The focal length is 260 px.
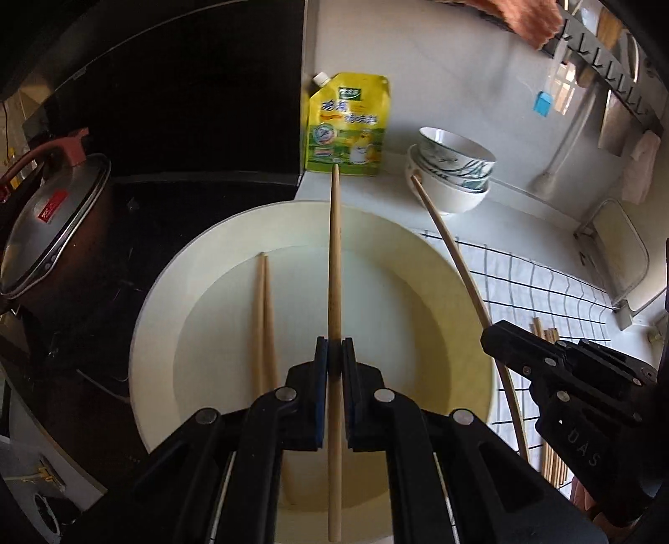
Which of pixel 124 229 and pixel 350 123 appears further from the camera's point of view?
pixel 350 123

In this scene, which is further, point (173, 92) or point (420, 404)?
point (173, 92)

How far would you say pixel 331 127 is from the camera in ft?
1.152

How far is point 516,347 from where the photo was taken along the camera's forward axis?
0.366 feet

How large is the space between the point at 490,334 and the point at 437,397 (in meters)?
0.109

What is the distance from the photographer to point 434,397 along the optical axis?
8.12 inches

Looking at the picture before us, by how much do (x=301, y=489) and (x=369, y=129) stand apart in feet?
1.511

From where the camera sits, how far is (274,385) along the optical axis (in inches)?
7.83

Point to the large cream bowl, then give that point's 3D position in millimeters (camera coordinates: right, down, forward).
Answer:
(167, 293), at (-147, 11, 191)

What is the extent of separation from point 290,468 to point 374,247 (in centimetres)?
22.6

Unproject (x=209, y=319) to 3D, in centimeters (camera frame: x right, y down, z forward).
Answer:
(-12.1, 3.8, 22.6)

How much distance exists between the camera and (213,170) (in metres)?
0.379

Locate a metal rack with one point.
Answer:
[619,255]

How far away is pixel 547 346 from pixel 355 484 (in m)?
0.174

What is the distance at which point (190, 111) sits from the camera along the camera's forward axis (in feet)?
0.924

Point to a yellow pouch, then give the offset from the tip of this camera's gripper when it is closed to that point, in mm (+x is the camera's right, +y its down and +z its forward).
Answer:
[349, 125], offset (24, -281, 224)

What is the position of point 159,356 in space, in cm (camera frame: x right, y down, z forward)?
(-15.2, 6.6, 17.9)

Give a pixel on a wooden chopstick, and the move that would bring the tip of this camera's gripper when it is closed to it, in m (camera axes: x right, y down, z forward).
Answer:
(334, 268), offset (0.001, -0.042, 0.017)

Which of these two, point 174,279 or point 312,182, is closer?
point 174,279

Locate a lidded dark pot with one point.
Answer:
(54, 213)

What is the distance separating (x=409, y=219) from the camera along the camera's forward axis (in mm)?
367

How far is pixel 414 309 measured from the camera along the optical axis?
0.831 ft
